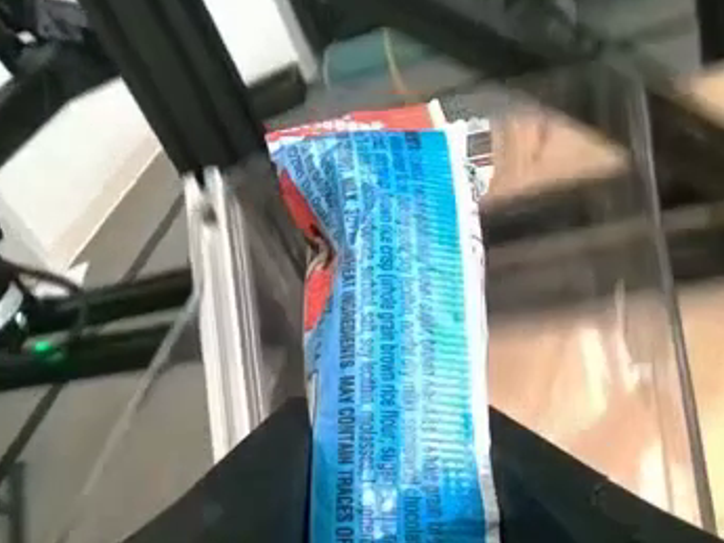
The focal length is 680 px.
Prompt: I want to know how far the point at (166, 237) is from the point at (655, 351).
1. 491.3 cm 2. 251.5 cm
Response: 2.

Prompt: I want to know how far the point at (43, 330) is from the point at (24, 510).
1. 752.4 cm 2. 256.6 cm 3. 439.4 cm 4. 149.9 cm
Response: 4.

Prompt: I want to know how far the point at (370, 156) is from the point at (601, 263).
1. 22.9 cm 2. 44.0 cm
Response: 1.

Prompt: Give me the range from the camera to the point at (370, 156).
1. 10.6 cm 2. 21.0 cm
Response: 1.

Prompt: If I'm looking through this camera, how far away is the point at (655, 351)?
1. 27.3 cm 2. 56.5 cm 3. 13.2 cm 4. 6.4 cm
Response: 1.

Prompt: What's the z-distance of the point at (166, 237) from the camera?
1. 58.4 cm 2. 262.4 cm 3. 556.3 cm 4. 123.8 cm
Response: 2.

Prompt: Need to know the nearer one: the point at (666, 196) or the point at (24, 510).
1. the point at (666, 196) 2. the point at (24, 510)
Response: 1.

